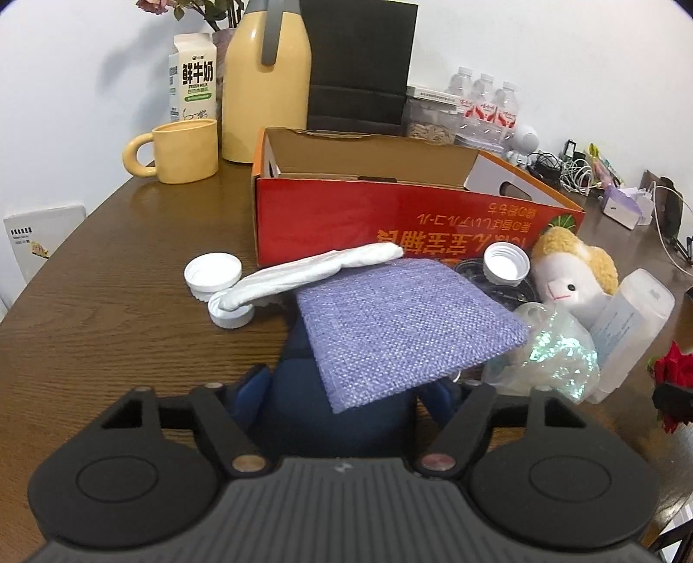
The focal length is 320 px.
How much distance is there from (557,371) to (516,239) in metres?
0.173

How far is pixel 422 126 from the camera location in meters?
0.574

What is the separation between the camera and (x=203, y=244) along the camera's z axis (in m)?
0.267

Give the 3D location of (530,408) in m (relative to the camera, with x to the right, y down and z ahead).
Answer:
(0.055, 0.035, 0.079)

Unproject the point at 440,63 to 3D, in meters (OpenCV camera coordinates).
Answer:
(0.224, -0.527, 0.596)

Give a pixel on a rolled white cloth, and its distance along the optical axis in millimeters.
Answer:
(320, 269), 178 millimeters

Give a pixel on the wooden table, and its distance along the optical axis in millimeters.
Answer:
(122,345), 167 millimeters

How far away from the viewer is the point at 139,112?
0.565 m

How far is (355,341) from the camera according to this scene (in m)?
0.142

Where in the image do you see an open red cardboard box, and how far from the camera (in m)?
(390, 217), 0.231 m

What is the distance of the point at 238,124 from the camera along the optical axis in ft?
1.387

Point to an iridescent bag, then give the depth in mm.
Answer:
(551, 354), 134 mm

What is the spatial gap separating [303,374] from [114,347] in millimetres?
132

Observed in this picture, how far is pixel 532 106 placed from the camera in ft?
2.163

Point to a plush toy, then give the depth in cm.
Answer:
[572, 272], 20.8 cm

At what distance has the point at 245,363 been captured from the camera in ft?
0.571

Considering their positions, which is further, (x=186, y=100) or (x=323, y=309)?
(x=186, y=100)

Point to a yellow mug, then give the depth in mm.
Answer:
(186, 149), 359 mm

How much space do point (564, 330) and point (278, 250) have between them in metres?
0.195

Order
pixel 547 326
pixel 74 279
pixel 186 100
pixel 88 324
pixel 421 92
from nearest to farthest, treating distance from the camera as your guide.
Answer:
pixel 547 326 → pixel 88 324 → pixel 74 279 → pixel 186 100 → pixel 421 92

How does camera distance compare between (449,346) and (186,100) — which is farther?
(186,100)

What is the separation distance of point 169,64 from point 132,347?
1.759 feet

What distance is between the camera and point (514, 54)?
0.570 metres
